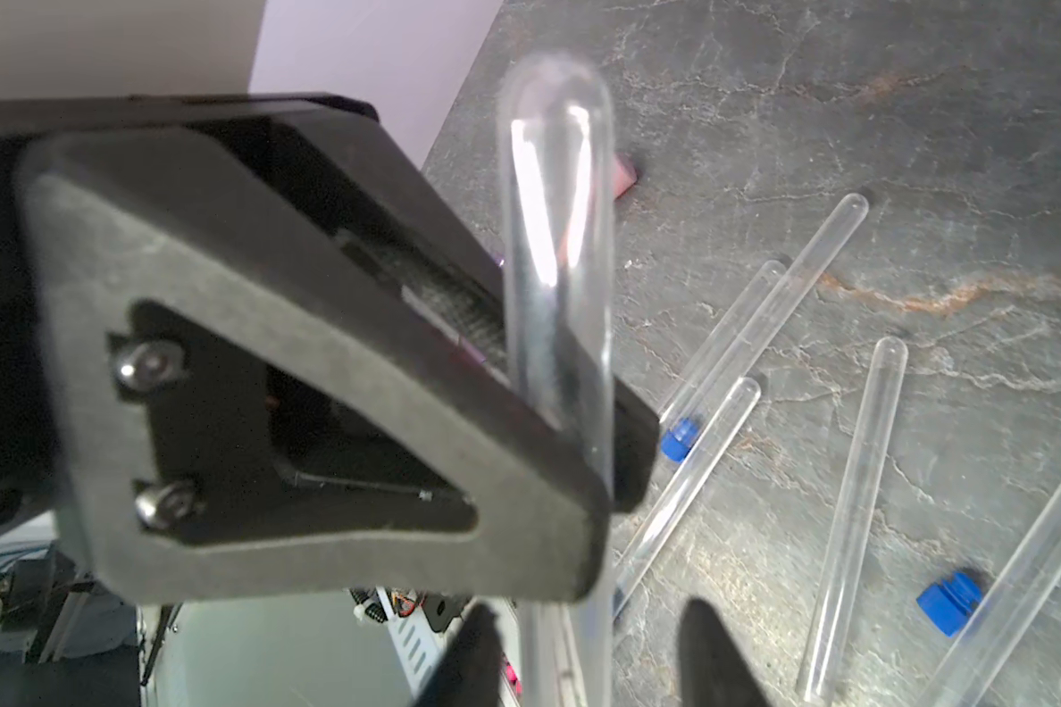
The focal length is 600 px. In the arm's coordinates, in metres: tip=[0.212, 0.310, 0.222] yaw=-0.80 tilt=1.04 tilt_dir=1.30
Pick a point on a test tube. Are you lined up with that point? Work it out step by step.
Test tube: at (988, 637)
Going straight down, the gripper lands at: (923, 595)
Gap right in the picture: about 0.017 m
Gap up in the picture: about -0.014 m
Picture right, in the arm's axes = (cos(yaw), sin(yaw)) = (cos(-0.80), sin(-0.80)) = (0.697, -0.717)
Picture up, in the arm's axes = (-sin(yaw), cos(yaw)) = (0.717, 0.697)
Move = gap right * picture right + gap up * picture up = 0.017 * (0.697, -0.717) + (-0.014) * (0.717, 0.697) = (0.002, -0.022) m
Target = tip + move = (0.212, 0.310) + (0.002, -0.022) = (0.214, 0.288) m
Distance to move = sqrt(0.002^2 + (-0.022)^2) = 0.022 m
Lined up (within 0.02 m)? 0.022 >= 0.02, so no
